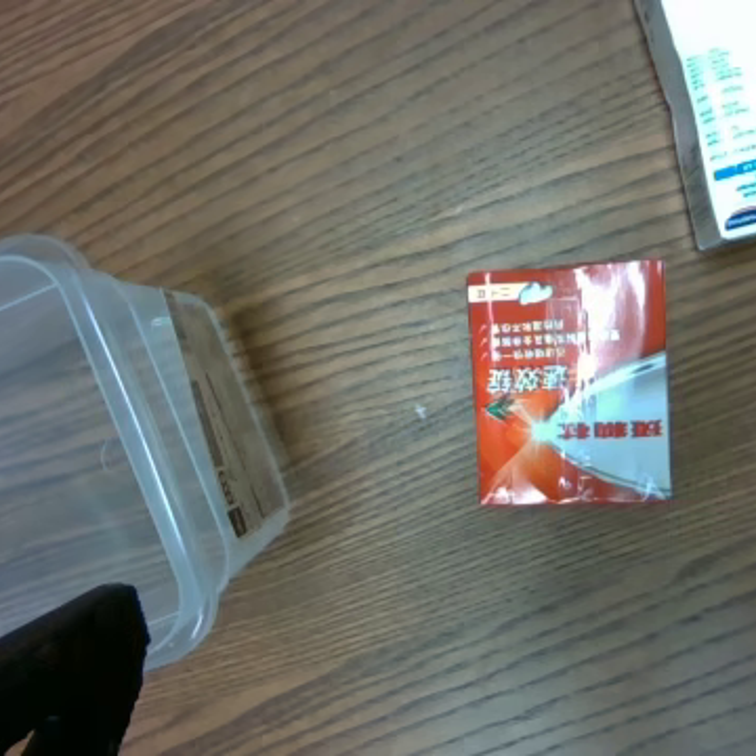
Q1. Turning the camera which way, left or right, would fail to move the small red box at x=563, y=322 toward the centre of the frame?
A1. Left

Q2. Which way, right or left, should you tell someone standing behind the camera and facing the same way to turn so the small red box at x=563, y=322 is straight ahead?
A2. Right

